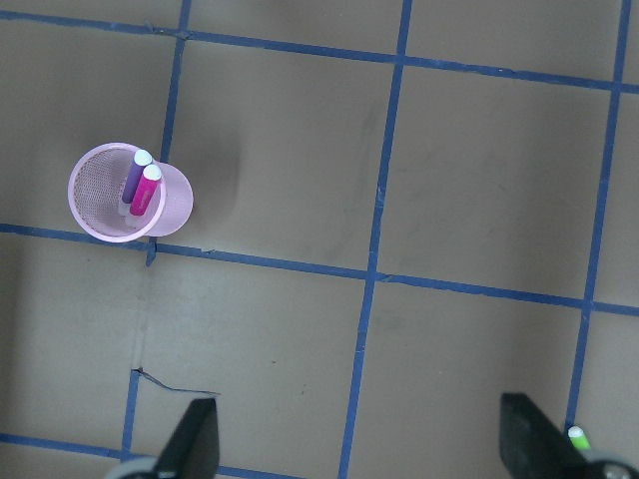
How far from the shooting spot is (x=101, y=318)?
52.2 cm

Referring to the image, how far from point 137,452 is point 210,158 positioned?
342 mm

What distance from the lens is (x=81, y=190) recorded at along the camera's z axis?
0.432 m

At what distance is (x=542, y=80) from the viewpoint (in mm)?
502

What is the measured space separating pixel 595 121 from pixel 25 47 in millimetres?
637

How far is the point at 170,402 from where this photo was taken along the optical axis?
1.709 feet

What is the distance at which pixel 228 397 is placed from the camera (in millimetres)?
519

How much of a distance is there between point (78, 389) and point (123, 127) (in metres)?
0.301

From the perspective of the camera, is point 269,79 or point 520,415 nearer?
point 520,415

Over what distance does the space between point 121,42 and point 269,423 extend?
456 mm

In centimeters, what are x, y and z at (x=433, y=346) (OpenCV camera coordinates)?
(12.3, 11.8, 51.0)

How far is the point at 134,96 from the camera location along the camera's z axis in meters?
0.517

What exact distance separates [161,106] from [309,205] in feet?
0.649

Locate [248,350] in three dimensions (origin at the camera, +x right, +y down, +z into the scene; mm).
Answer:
(-82, 124, 517)

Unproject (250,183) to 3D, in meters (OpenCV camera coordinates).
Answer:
(-0.079, -0.063, 0.514)

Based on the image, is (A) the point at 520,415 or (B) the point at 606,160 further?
(B) the point at 606,160

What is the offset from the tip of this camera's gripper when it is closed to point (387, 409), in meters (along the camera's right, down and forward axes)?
(0.061, 0.130, 0.353)

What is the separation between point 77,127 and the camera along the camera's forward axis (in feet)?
1.704

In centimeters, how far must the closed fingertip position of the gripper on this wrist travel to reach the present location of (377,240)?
35.8

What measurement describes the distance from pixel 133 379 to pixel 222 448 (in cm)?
12.6

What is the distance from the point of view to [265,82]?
1.678ft

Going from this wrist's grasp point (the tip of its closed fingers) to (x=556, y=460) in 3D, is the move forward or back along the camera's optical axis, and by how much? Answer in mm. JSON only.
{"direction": "back", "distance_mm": 50}

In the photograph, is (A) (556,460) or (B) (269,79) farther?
(B) (269,79)

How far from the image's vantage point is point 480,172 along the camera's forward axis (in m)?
0.505

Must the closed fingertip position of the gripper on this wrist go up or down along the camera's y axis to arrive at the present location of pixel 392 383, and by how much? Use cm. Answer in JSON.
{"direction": "down", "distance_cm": 10.1}
